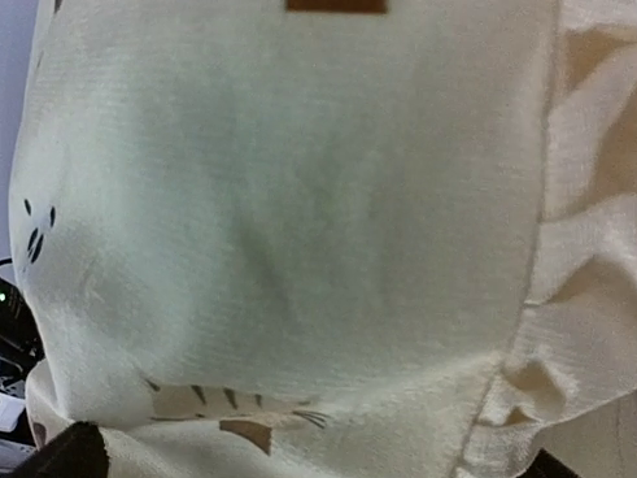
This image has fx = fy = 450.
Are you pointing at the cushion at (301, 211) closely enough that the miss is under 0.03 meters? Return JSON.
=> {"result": false}
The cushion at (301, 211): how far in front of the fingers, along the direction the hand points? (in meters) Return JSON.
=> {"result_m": 0.008}
